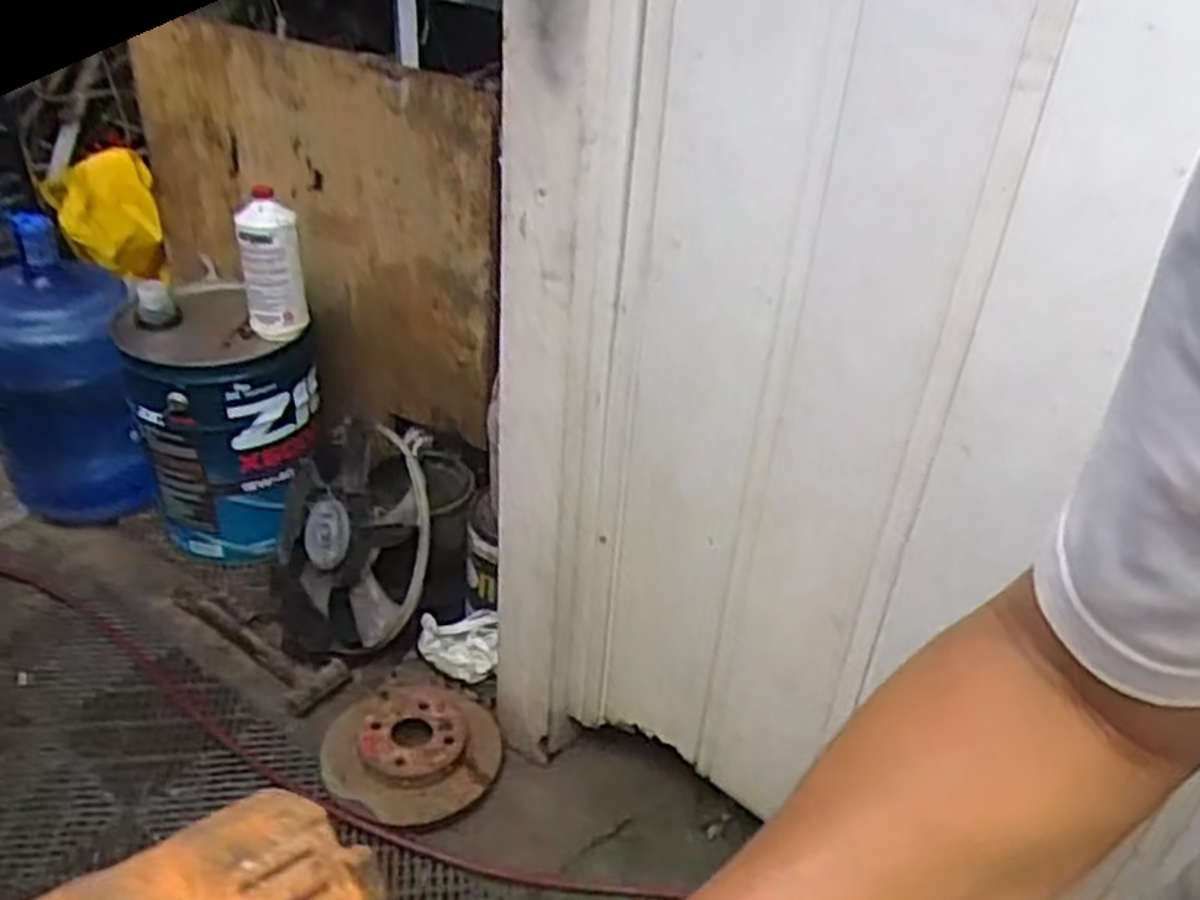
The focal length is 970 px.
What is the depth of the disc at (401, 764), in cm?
131.9
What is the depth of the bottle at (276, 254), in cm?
144.3
